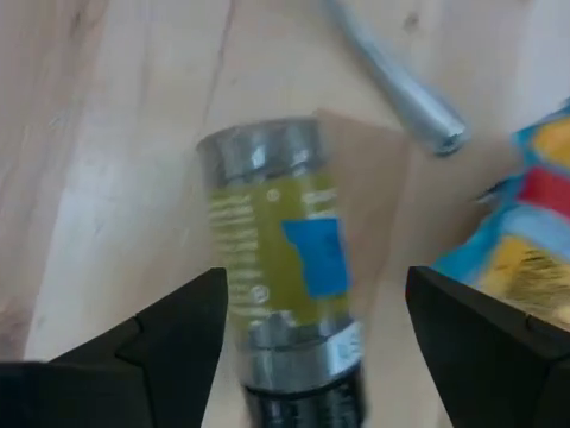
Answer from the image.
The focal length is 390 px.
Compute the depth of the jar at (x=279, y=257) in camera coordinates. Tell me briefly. Roughly 11.5 cm.
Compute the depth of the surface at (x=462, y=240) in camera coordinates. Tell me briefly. Roughly 17.4 cm.
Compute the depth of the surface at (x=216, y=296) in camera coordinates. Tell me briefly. Roughly 9.1 cm.
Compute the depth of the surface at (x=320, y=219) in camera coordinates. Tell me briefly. Roughly 12.1 cm.
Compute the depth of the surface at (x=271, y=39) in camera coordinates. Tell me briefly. Roughly 15.8 cm.
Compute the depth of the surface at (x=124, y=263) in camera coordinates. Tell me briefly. Roughly 14.9 cm.
